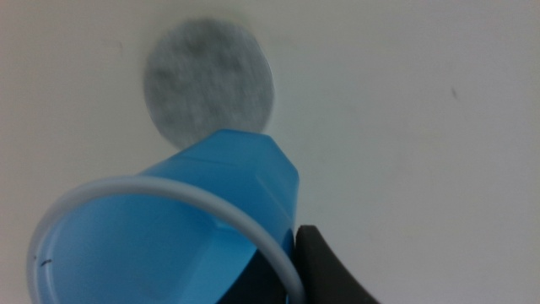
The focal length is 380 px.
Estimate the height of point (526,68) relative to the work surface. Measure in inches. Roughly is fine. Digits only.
0
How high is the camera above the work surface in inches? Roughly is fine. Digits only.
10
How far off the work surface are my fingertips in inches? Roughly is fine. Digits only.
6
